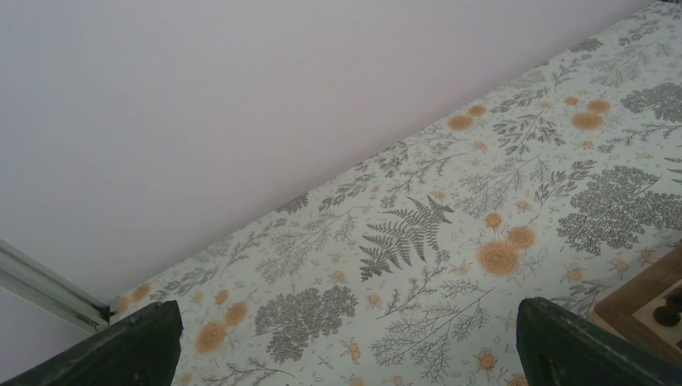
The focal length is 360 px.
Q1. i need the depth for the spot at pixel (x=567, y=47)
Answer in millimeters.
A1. 668

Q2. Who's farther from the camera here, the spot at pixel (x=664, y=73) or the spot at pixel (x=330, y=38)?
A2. spot at pixel (x=664, y=73)

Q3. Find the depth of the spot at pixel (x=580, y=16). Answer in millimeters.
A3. 643

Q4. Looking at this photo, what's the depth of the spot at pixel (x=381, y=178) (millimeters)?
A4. 559

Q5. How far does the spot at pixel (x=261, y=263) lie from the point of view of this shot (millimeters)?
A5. 506

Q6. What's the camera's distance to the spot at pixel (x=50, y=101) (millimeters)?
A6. 386

